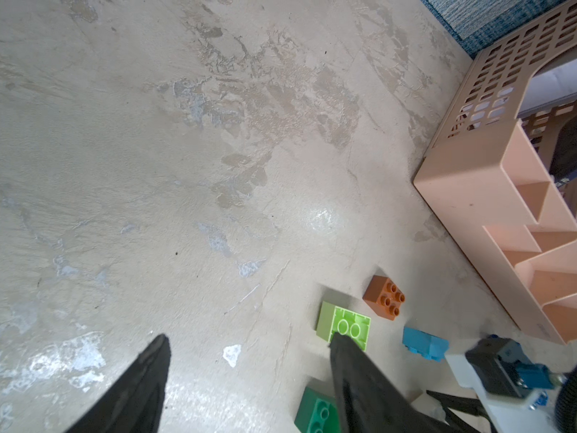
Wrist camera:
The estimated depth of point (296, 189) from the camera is 25.1 centimeters.
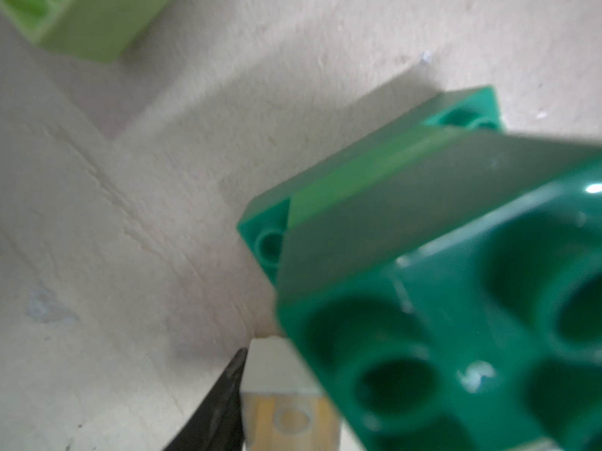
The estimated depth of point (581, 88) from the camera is 6.5 centimeters.
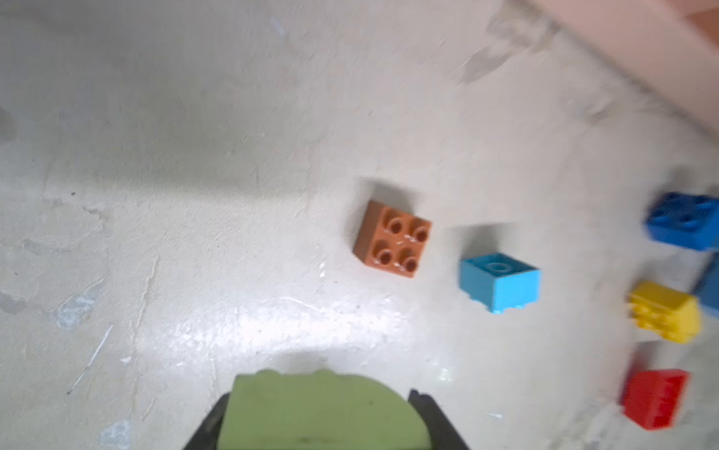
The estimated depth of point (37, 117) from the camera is 12.4 centimeters.
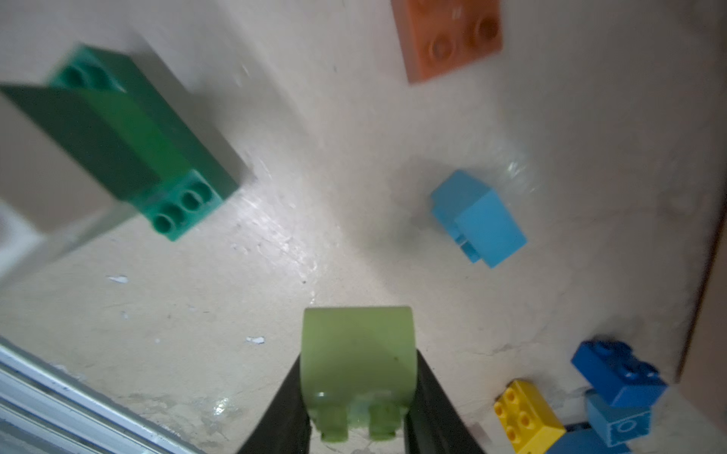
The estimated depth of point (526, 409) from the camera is 18.1 centimeters.
